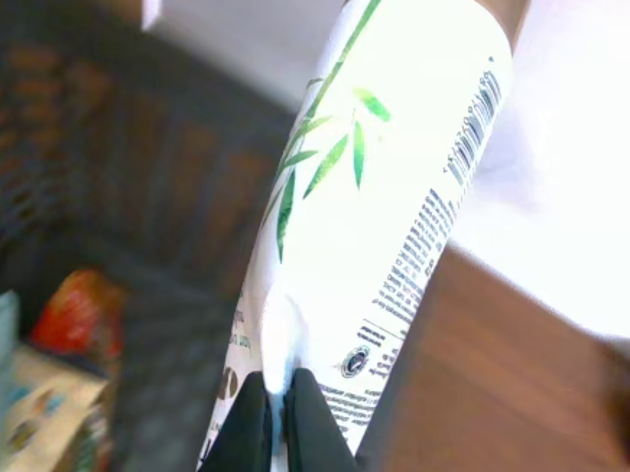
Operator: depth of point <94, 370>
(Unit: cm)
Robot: 37.3 cm.
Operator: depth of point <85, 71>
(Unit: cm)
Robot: 26.9 cm.
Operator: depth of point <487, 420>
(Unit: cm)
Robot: 55.6 cm.
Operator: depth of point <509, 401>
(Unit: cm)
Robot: 57.6 cm.
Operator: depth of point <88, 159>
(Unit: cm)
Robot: 34.5 cm.
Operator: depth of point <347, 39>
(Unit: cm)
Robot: 11.4 cm.
